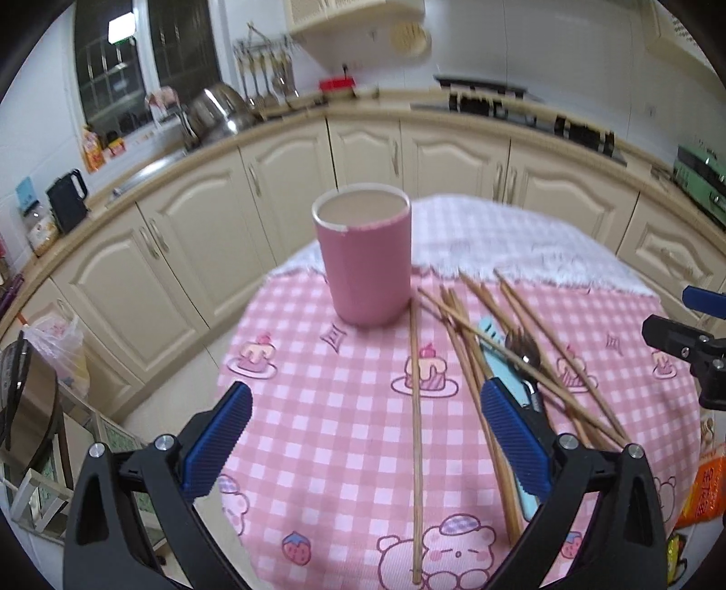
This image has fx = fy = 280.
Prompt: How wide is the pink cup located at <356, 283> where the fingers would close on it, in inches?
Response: about 2.9 in

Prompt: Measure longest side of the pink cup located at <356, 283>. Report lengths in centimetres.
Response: about 13.4 cm

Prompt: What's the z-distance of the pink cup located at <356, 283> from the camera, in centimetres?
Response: about 22.8 cm

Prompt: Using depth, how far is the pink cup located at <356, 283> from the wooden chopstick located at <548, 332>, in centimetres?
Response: about 19.5 cm

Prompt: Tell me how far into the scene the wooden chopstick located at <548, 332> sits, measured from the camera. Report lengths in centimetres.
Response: about 23.6 cm

